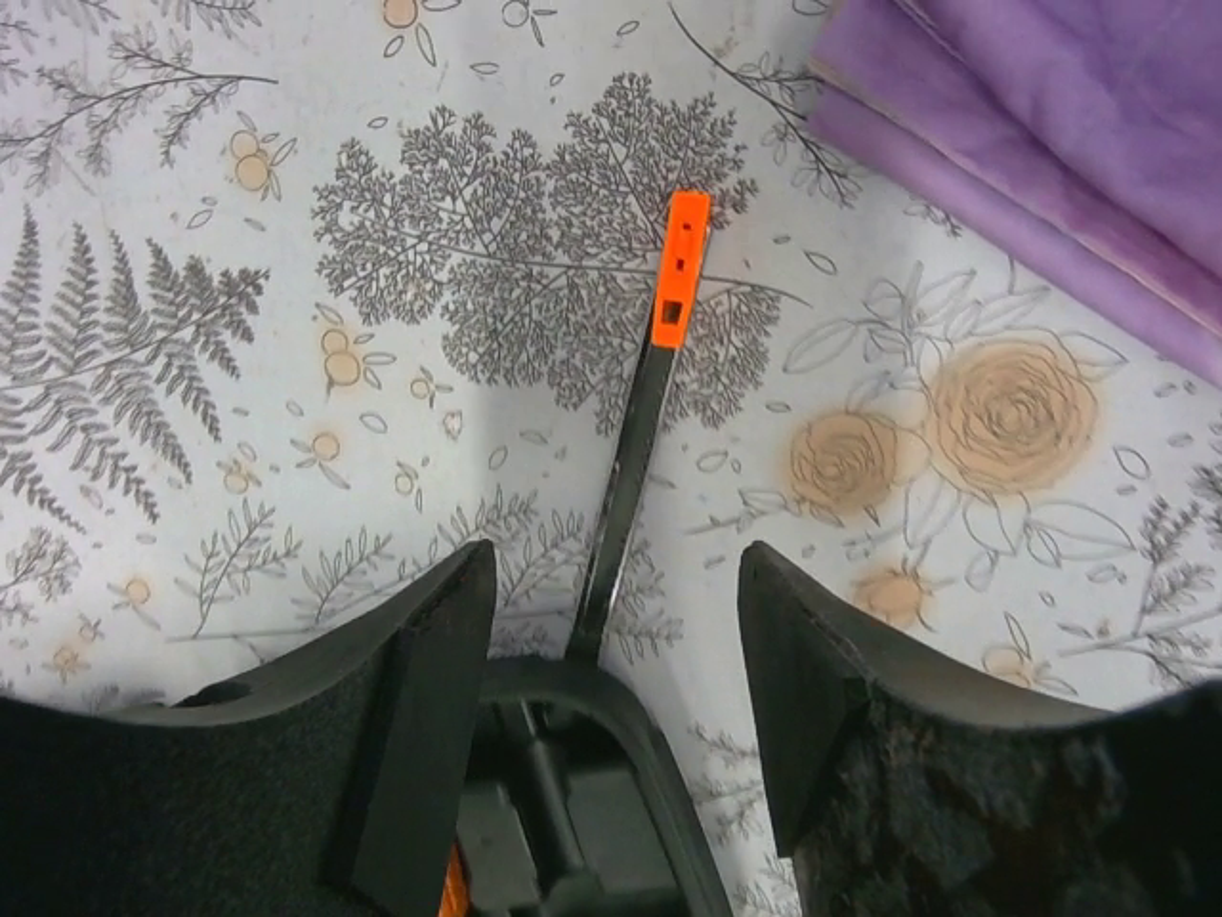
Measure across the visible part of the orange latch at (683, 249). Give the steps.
Real size ≈ 3.8 cm
Opposite edges: (666, 346), (694, 192)
Size in pixels = √((694 - 666)² + (346 - 192)²) = 157 px
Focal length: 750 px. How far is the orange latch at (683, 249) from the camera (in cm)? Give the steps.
Distance = focal length · real size / size in pixels = 750 · 3.8 / 157 = 18.2 cm
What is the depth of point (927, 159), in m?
0.17
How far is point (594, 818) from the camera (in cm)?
19.6
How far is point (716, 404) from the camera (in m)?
0.20
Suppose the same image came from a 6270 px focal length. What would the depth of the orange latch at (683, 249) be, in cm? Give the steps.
Distance = focal length · real size / size in pixels = 6270 · 3.8 / 157 = 151.8 cm
